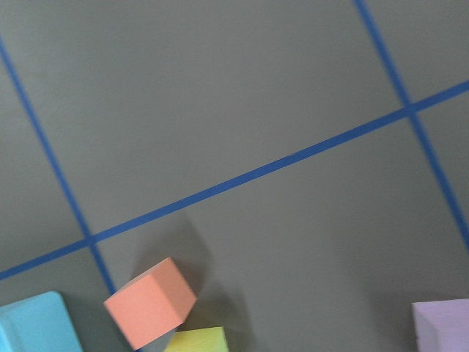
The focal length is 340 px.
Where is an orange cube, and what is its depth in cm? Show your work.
Location: (155, 302)
Opposite edges: (135, 278), (169, 330)
Span in pixels = sqrt((169 - 135)^2 + (330 - 278)^2) = 62 px
True span: about 6.3 cm
Distance from the camera = focal length * true span / span in pixels = 340 * 6.3 / 62 = 34.5 cm
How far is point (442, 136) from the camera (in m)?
0.35
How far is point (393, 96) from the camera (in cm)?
35.8
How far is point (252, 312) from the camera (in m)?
0.39
